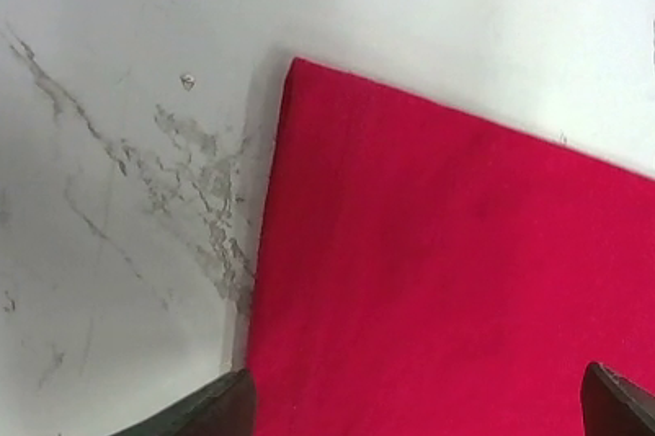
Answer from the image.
- Is the target, the red cloth at pixel [454, 258], left or right of where the fingers are?
- right
- The red cloth at pixel [454, 258]: how far in front of the fingers, along the direction the hand points?
- About 5.1 cm, forward only.
